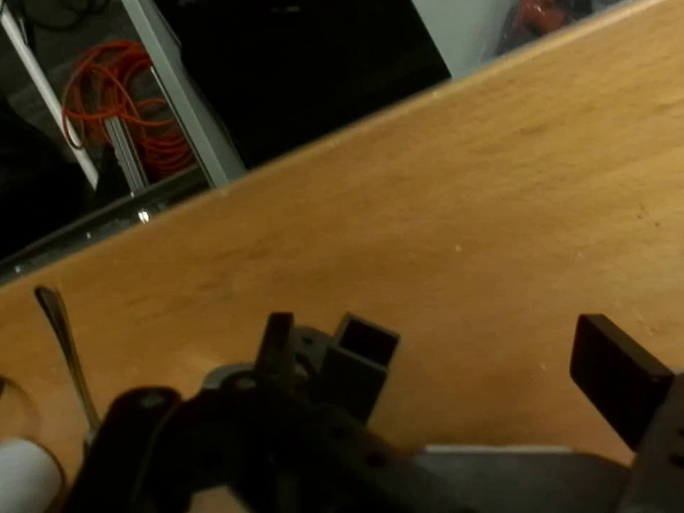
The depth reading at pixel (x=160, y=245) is 29.6 cm.
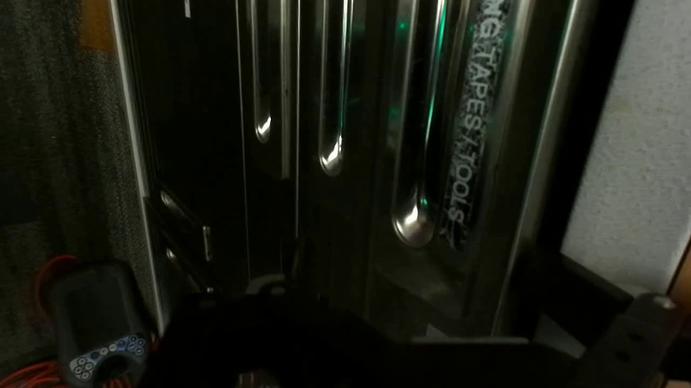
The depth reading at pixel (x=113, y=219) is 90.8 cm.
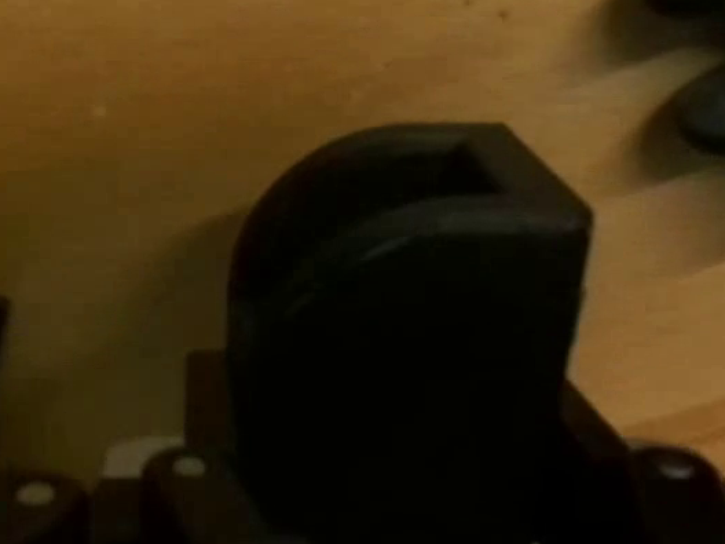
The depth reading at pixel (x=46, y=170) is 21.2 cm.
